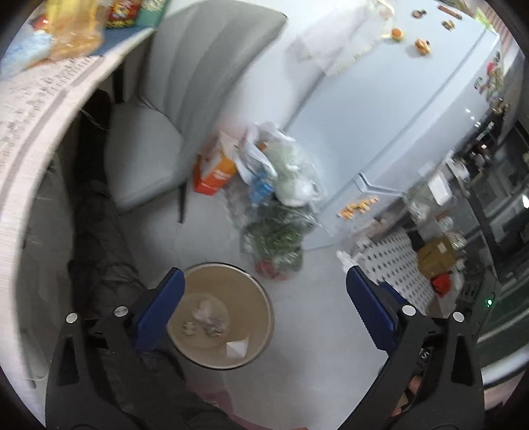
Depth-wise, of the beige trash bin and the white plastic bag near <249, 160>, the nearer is the beige trash bin.
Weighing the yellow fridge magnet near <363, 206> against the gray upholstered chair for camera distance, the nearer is the gray upholstered chair.
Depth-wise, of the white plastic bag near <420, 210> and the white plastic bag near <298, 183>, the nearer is the white plastic bag near <298, 183>.
